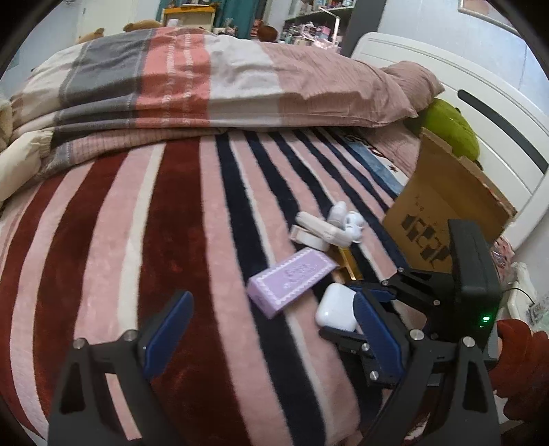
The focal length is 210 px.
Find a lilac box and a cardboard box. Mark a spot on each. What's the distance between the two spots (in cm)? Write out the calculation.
Lilac box: at (273, 288), depth ≈ 18.1 cm
Cardboard box: at (446, 188), depth ≈ 19.2 cm
Difference across the image ≈ 24.0 cm
Depth difference = 19.2 - 18.1 = 1.1 cm
Total distance = sqrt(difference across the image^2 + depth difference^2) = sqrt(24.0^2 + 1.1^2) = 24.0 cm
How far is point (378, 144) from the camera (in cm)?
57.3
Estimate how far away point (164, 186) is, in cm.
27.9
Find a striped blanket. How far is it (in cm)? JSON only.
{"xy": [98, 243], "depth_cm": 18.6}
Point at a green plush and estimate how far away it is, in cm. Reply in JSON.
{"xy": [437, 118], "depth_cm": 51.1}
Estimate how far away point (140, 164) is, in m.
0.30
